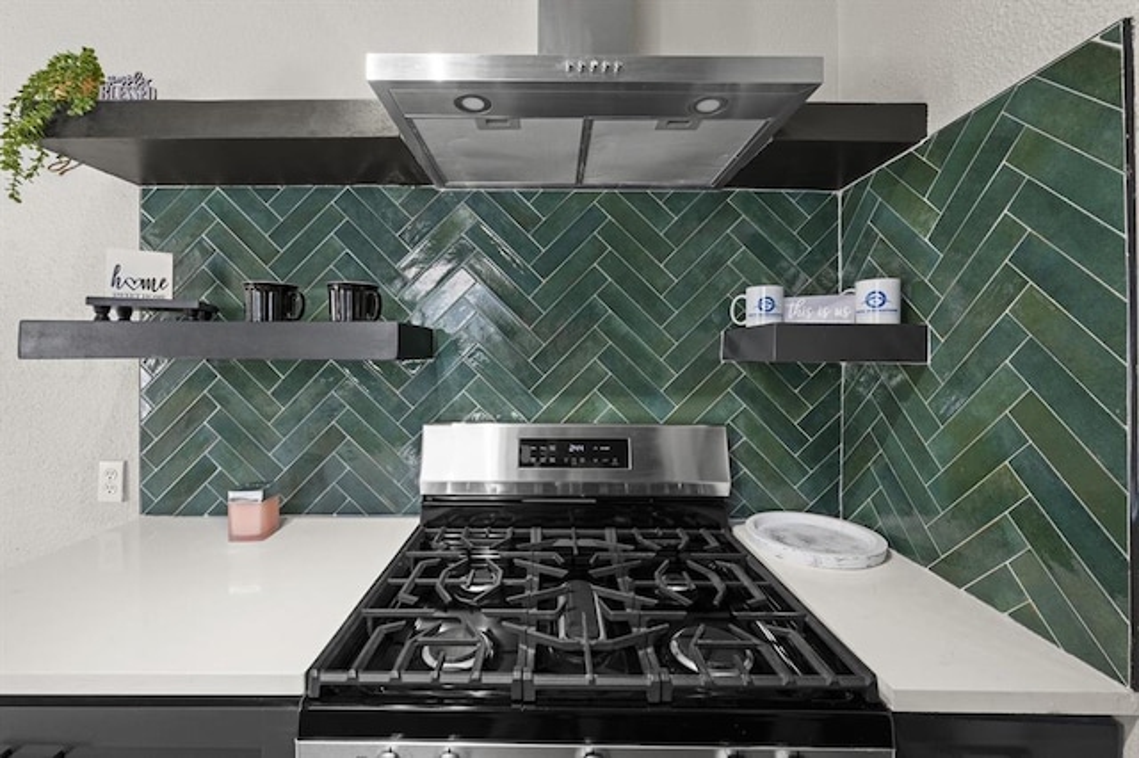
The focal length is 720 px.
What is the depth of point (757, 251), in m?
1.53
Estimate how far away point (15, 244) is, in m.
1.50
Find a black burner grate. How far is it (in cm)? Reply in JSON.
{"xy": [581, 621], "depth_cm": 103.2}
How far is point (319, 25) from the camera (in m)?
1.52
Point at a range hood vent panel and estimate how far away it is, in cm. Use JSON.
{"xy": [588, 114], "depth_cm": 108.3}
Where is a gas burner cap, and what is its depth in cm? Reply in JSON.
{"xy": [710, 652], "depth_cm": 97.5}
